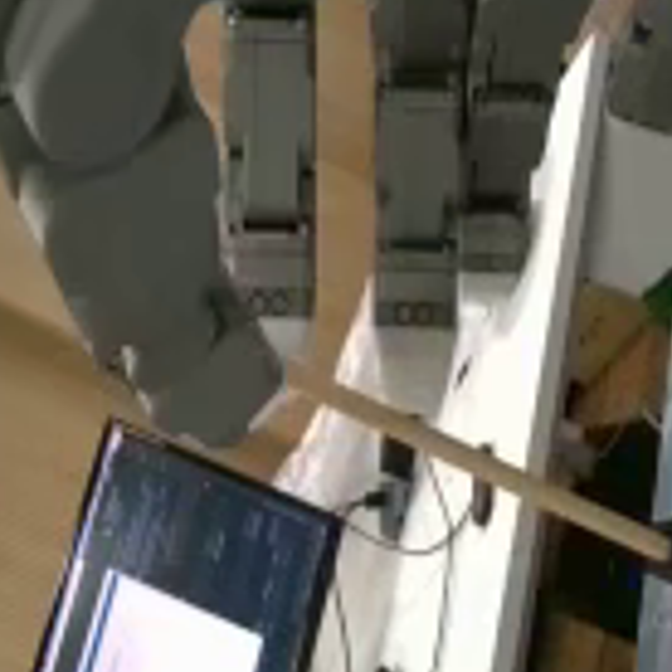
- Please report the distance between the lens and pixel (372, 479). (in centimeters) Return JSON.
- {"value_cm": 97.0}
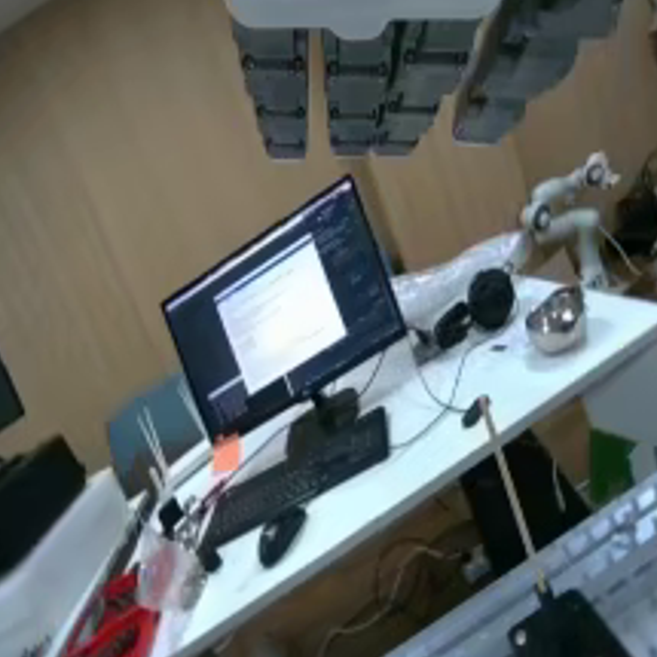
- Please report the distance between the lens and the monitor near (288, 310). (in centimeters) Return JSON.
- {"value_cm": 104.6}
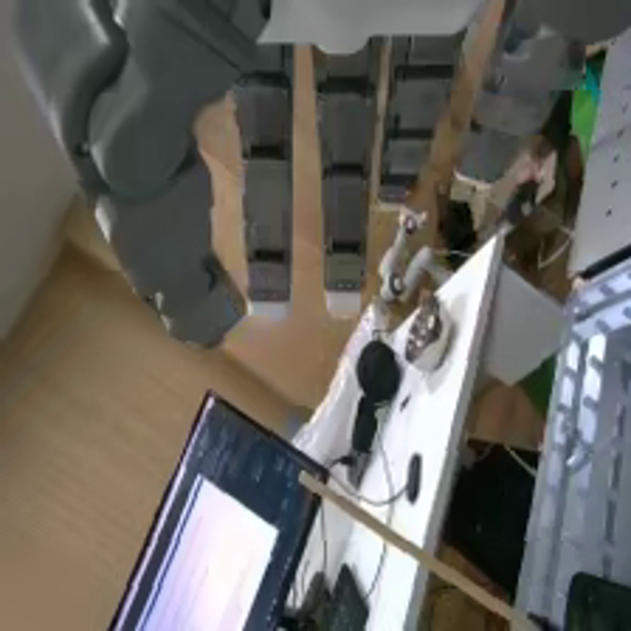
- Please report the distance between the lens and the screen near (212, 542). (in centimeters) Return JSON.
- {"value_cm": 85.3}
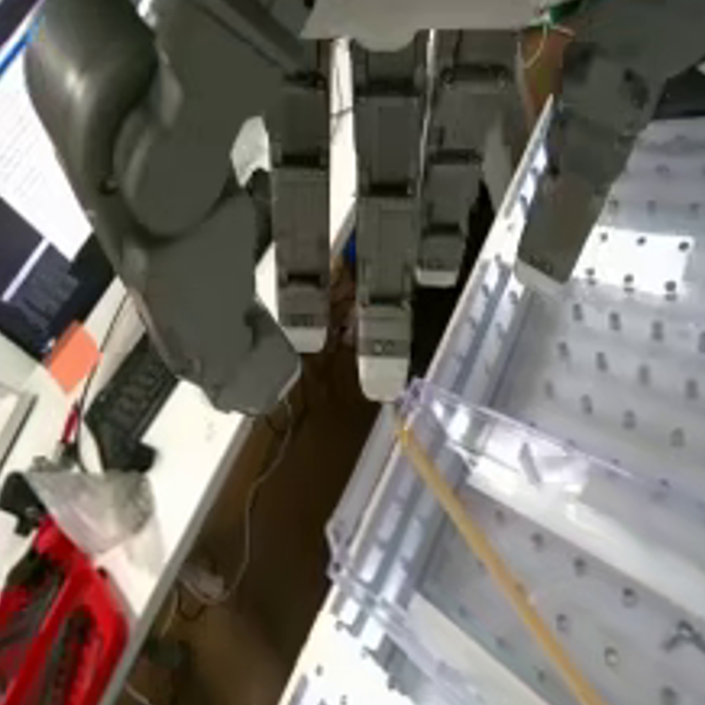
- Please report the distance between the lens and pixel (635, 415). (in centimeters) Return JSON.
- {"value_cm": 26.7}
